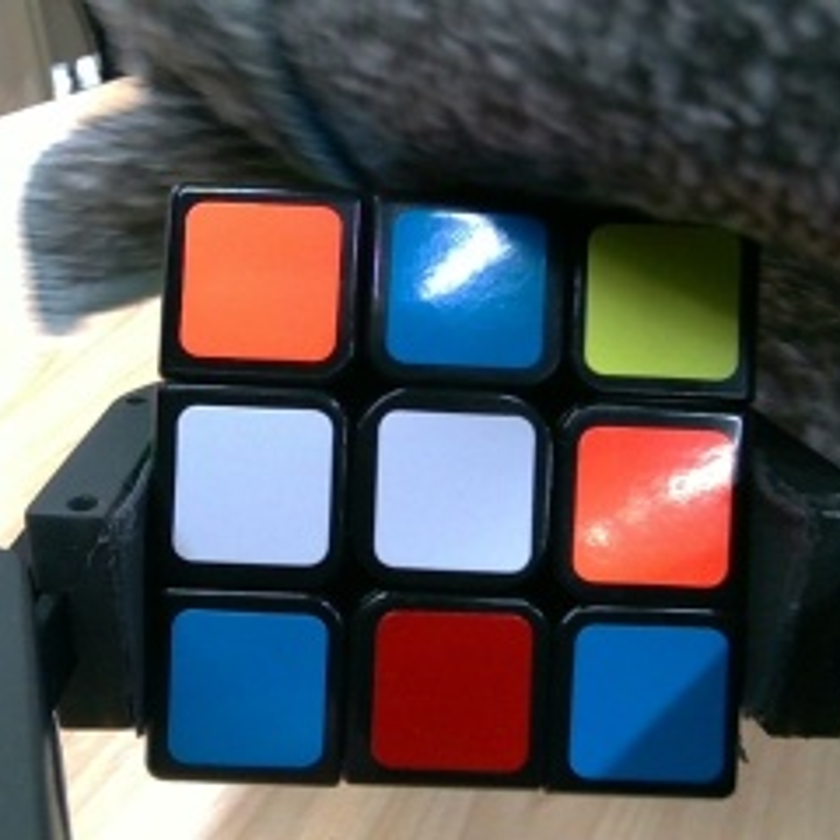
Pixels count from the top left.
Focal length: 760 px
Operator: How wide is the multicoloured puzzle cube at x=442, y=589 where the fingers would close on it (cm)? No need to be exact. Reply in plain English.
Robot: The real-world width of the multicoloured puzzle cube at x=442, y=589 is close to 6 cm.
